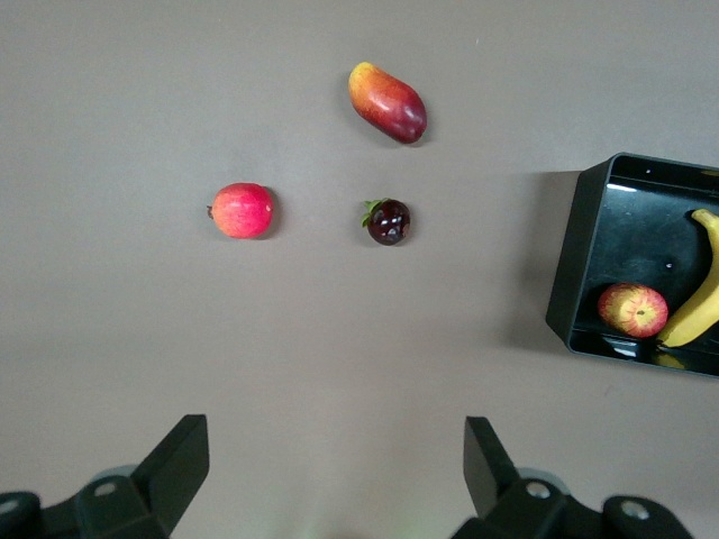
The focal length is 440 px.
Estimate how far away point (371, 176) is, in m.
0.609
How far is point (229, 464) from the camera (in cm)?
68.7
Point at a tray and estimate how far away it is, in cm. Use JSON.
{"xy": [579, 258], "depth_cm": 53.5}
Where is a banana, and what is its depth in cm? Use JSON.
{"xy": [697, 309], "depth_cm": 57.7}
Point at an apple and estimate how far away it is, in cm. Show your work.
Location: (633, 310)
Edge pixels: (626, 334), (639, 284)
Apparent size = √((639 - 626)² + (334 - 284)²) = 52 px
Real size ≈ 6.7 cm
Depth = focal length · real size / apparent size = 440 · 6.7 / 52 = 56.7 cm
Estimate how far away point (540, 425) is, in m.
0.649
